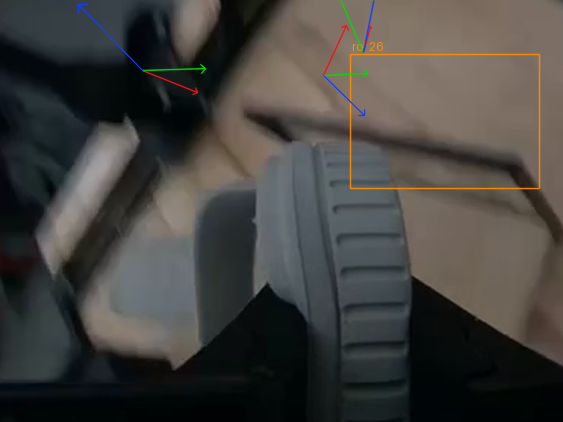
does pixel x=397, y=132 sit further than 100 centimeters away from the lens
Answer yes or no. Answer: no
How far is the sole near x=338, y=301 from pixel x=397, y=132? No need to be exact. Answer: about 43 centimeters
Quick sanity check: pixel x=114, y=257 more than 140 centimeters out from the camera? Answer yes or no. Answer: no
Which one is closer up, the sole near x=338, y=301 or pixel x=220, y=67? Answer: the sole near x=338, y=301
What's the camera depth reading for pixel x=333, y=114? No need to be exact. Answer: about 54 centimeters
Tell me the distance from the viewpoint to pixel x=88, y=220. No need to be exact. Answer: about 82 centimeters
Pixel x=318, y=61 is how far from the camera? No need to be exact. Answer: about 56 centimeters
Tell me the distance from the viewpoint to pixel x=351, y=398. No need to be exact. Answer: about 8 centimeters
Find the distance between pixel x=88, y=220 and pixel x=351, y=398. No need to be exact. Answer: about 81 centimeters
